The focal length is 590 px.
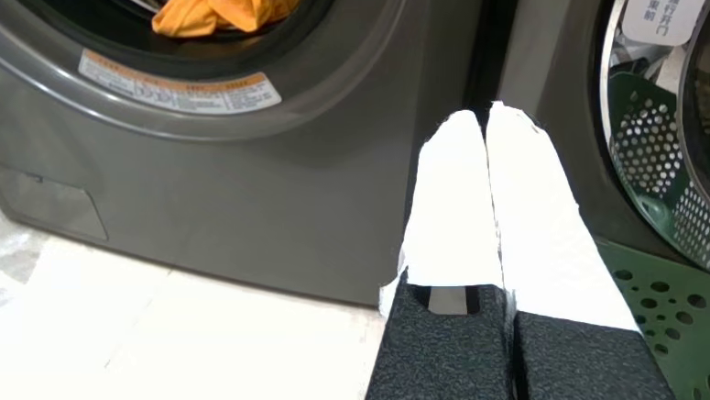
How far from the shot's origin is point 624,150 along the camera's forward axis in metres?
0.503

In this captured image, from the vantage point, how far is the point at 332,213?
74.4cm

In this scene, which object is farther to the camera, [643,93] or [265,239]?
[265,239]

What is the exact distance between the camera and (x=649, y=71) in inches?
17.29

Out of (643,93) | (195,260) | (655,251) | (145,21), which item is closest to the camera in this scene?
(643,93)

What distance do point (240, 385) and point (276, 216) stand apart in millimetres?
235

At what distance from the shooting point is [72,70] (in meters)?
0.715

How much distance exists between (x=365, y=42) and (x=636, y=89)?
0.844ft

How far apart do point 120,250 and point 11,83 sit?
0.302 metres

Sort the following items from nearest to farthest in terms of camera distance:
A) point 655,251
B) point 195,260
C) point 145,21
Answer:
point 655,251
point 145,21
point 195,260

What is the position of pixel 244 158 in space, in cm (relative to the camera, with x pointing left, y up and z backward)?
(12.6, 5.0, -70.3)

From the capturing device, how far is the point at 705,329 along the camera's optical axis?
0.593 meters

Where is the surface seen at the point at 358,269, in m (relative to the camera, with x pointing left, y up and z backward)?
(-0.006, -0.092, -0.822)

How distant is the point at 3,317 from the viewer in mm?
889

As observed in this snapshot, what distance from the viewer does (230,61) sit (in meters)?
0.634

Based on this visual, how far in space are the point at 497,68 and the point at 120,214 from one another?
1.870 ft

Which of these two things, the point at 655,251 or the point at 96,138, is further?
the point at 96,138

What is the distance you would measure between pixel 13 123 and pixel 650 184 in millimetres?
743

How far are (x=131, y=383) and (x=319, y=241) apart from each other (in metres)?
0.303

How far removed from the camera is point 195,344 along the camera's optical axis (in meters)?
0.863

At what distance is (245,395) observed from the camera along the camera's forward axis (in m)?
0.817

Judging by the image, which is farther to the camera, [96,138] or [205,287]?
[205,287]

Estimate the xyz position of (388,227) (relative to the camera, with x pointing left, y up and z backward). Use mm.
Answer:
(-43, -33, -742)
